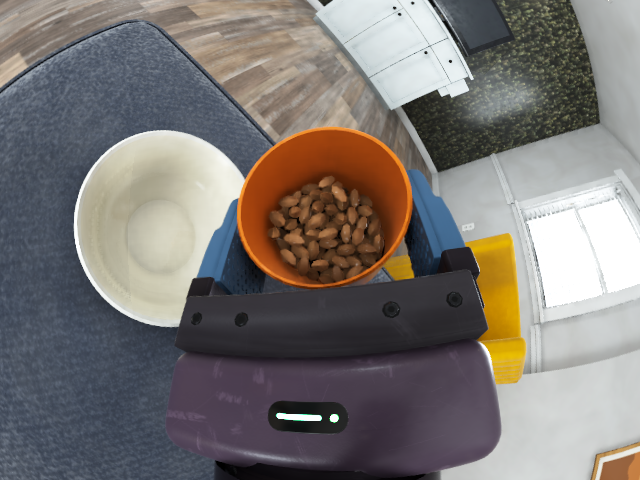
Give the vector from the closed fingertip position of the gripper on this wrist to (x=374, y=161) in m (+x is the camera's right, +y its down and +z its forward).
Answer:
(0.024, -0.025, -0.009)

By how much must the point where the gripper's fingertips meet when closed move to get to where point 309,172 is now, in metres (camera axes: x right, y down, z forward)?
(-0.011, -0.025, 0.016)

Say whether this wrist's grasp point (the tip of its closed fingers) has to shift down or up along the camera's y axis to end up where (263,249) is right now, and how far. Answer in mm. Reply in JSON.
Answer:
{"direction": "down", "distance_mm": 21}

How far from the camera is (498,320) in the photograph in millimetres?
1023

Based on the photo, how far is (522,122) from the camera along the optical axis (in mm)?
1731

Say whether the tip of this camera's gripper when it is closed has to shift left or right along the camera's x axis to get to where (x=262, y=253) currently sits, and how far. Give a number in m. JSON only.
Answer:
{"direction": "left", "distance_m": 0.032}

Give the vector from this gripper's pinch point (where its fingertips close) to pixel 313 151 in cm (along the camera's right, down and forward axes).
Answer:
(-0.8, -3.3, 0.0)

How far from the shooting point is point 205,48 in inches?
27.72

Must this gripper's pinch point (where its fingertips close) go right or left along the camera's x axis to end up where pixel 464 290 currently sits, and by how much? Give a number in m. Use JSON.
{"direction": "right", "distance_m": 0.035}

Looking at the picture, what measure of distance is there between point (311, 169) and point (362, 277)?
0.081 m

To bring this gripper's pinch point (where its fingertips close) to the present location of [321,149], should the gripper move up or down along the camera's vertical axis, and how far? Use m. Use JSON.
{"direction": "up", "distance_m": 0.034}

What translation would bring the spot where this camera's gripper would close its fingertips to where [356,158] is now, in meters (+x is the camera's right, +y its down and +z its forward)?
(0.016, -0.029, -0.001)

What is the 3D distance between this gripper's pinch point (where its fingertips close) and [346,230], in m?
0.022

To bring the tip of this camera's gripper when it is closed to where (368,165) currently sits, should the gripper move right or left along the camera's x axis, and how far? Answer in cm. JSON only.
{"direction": "right", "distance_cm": 2.2}

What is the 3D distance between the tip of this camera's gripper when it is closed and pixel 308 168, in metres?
0.031

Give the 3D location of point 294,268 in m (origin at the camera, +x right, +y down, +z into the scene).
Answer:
(-0.015, 0.017, 0.142)

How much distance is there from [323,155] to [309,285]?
0.254ft

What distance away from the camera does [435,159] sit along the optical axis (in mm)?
2538

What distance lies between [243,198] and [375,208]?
91 mm

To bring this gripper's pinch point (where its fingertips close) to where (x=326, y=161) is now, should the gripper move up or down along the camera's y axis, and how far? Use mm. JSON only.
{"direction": "up", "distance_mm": 30}
